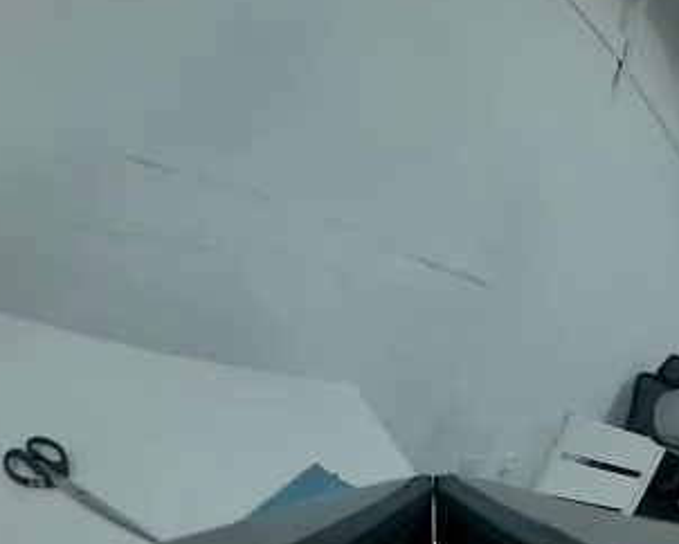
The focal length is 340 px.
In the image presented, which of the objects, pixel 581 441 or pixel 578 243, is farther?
pixel 578 243

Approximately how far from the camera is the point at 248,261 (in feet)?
2.667

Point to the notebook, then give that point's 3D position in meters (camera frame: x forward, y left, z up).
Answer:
[302,491], at (0.361, 0.055, -0.255)

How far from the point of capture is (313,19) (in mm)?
739

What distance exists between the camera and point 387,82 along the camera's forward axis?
2.665 ft

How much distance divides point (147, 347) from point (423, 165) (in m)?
0.819

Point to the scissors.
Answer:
(75, 486)

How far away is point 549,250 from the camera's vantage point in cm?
104.9

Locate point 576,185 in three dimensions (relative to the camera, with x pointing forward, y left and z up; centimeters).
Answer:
(103.3, -84.0, 34.4)

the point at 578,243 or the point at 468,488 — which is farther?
the point at 578,243

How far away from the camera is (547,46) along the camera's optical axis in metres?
0.898

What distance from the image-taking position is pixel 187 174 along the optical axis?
0.746 m

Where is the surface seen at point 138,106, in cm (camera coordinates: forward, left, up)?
(69.2, 44.2, 35.4)

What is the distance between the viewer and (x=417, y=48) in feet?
2.656

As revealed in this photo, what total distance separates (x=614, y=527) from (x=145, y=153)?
2.893 ft

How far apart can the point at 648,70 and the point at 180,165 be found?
1.848 meters

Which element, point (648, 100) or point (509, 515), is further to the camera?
point (648, 100)

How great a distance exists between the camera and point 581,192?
1.044 meters

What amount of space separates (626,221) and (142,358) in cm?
171.6
